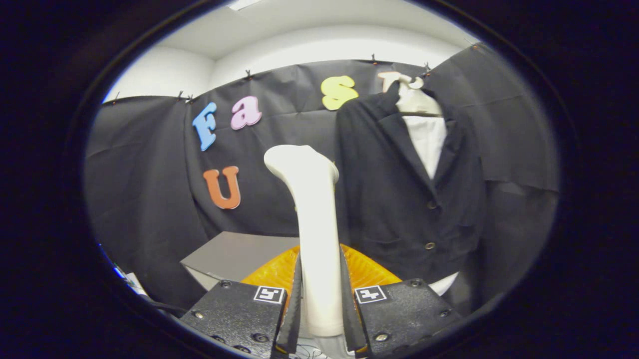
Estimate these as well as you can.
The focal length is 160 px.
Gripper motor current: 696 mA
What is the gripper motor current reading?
The gripper motor current is 696 mA.

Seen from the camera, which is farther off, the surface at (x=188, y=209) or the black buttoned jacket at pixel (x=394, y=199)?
The surface at (x=188, y=209).

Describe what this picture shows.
A gripper holds a white handheld object in front of a dark curtain decorated with colourful letters, with a dark jacket hanging on the right.

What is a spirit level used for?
A spirit level is used to check whether a surface is perfectly horizontal or vertical.

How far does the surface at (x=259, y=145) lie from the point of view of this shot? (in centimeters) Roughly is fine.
75 cm.

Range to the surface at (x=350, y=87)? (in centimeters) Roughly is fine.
70 cm.

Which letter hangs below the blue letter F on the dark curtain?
The letter U

